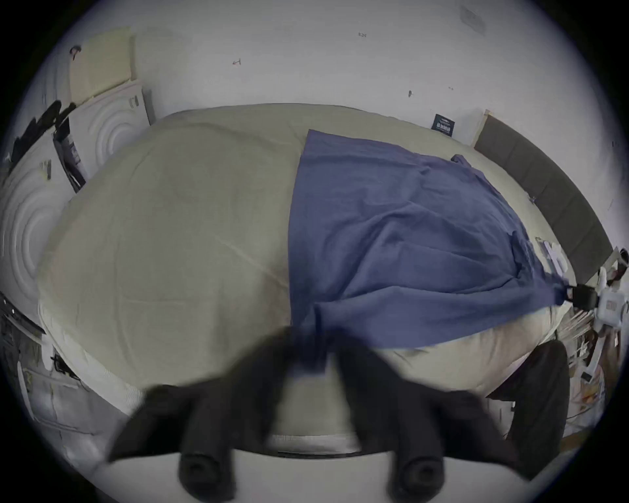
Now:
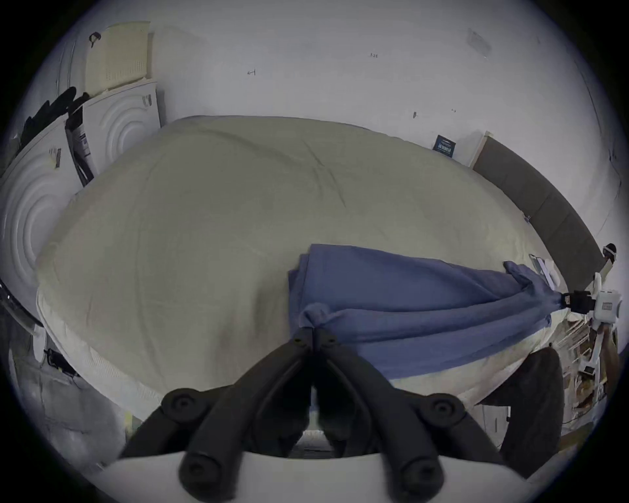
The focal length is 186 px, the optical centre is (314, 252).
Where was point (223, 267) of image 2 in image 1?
[191, 261]
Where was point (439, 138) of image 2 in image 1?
[437, 117]
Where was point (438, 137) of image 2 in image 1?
[436, 116]
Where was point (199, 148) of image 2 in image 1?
[182, 142]
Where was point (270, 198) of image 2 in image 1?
[245, 184]
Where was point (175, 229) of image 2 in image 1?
[151, 225]
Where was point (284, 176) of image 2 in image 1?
[263, 161]
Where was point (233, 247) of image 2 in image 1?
[202, 240]
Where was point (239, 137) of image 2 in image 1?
[223, 126]
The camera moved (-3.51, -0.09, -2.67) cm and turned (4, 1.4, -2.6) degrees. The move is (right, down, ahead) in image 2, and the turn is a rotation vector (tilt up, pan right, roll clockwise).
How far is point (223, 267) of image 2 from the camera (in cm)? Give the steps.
Same point in image 1: (191, 261)
Lens distortion: too large to triangulate
Estimated depth ~ 19.9 cm
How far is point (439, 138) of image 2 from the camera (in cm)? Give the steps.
Same point in image 1: (437, 117)
Lens distortion: too large to triangulate
Estimated depth ~ 91.2 cm
